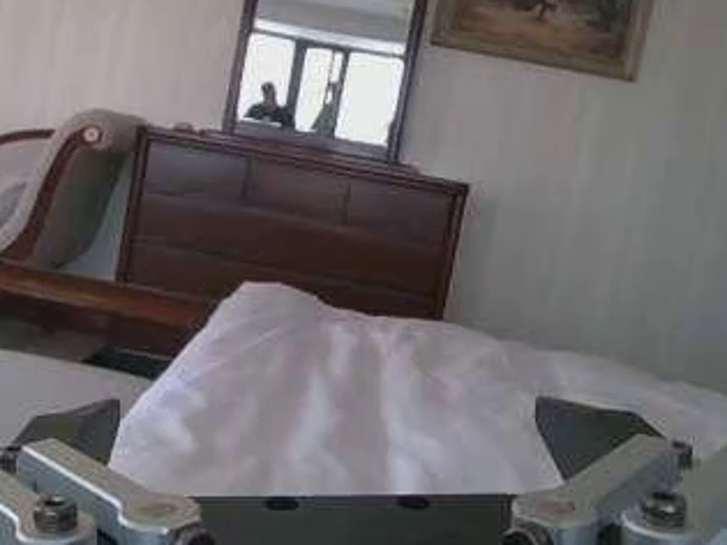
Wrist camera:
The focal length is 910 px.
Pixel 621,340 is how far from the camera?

365 cm

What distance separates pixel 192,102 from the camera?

348 cm

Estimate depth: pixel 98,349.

312 cm

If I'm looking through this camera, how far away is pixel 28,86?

345 cm

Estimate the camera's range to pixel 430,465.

88 cm

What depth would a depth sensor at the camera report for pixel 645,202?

358 cm

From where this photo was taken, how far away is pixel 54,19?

342 cm

